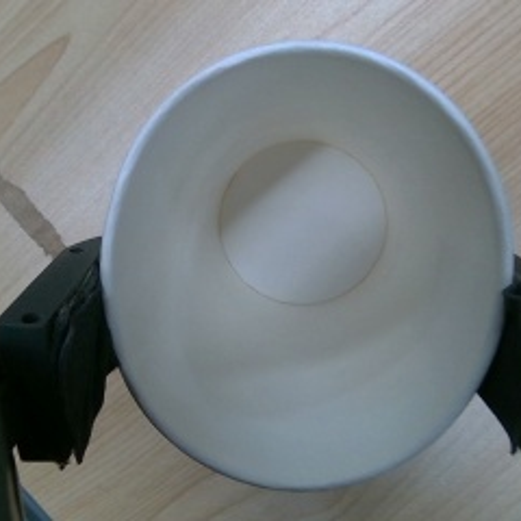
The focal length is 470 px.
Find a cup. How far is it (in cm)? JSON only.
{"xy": [305, 283], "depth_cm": 15.4}
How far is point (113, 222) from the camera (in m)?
0.08
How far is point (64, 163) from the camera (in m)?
0.16
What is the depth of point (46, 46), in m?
0.16
